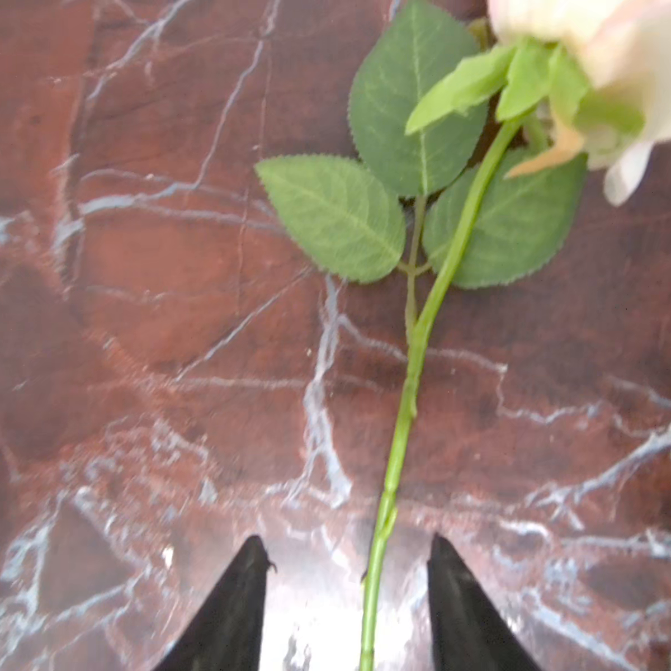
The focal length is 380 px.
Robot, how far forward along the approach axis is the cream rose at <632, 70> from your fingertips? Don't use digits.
Forty-four millimetres
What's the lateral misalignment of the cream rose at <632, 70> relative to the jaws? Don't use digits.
Right: sixty-eight millimetres
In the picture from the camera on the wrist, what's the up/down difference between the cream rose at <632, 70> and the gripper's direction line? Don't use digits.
Up: one hundred one millimetres
